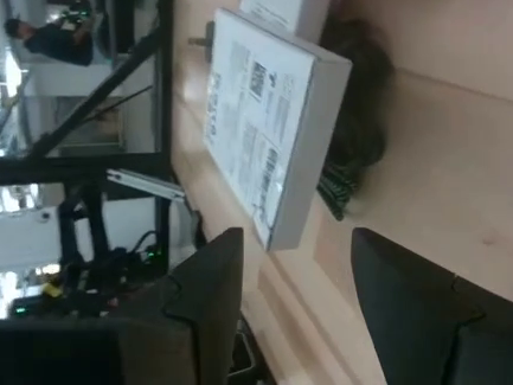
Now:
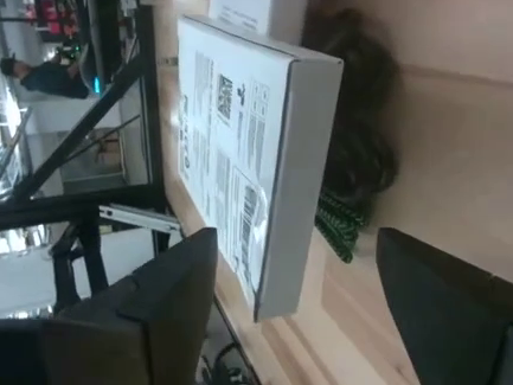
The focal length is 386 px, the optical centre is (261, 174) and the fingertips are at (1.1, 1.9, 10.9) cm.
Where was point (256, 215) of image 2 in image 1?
[276, 171]
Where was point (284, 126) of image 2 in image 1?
[305, 107]
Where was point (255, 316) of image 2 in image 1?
[268, 247]
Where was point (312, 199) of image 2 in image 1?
[317, 168]
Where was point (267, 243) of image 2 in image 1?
[282, 194]
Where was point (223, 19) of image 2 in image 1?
[256, 14]
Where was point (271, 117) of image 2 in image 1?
[295, 99]
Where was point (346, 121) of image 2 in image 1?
[349, 107]
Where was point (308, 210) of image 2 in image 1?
[314, 176]
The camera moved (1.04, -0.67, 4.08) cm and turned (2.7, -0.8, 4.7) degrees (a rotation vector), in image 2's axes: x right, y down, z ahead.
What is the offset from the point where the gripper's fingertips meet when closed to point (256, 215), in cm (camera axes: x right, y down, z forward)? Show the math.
In image 1: (276, 171)
Lens distortion: small
Corrected for the turn = (276, 171) rotated by (-2.7, 0.8, -4.7) degrees = (282, 188)
Disparity in y = 188 - 215 = -27 px
Pixels from centre = 188 - 174 = 14 px
Depth = (focal length · move down - pixels from centre · move ahead) / disparity = (386 · (-0.67) - 14 · 4.08) / (-27) = (-258.62 - 57.12) / (-27) = -315.74 / (-27) = 11.7 cm
Right of the camera = (x - centre x) · depth / focal length = (256 - 261) · 11.7 / 386 = -0.2 cm
Down from the camera = (y - centre y) · depth / focal length = (215 - 174) · 11.7 / 386 = 1.2 cm
Offset = (right, down, depth) - fingertips = (-0.2, 1.2, 11.7) - (1.1, 1.9, 10.9) = (-1.3, -0.7, 0.8) cm
Between the fingers? maybe
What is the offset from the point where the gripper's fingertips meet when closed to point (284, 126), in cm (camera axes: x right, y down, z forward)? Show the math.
In image 1: (305, 107)
Lens distortion: small
Corrected for the turn = (305, 107) rotated by (-2.7, 0.8, -4.7) degrees = (305, 122)
Disparity in x = 305 - 284 = 21 px
Pixels from centre = 305 - 261 = 44 px
Depth = (focal length · move right - pixels from centre · move ahead) / disparity = (386 · 1.04 - 44 · 4.08) / 21 = (401.44 - 179.52) / 21 = 221.92 / 21 = 10.6 cm
Right of the camera = (x - centre x) · depth / focal length = (284 - 261) · 10.6 / 386 = 0.6 cm
Down from the camera = (y - centre y) · depth / focal length = (126 - 174) · 10.6 / 386 = -1.3 cm
Offset = (right, down, depth) - fingertips = (0.6, -1.3, 10.6) - (1.1, 1.9, 10.9) = (-0.5, -3.2, -0.3) cm
Between the fingers? no
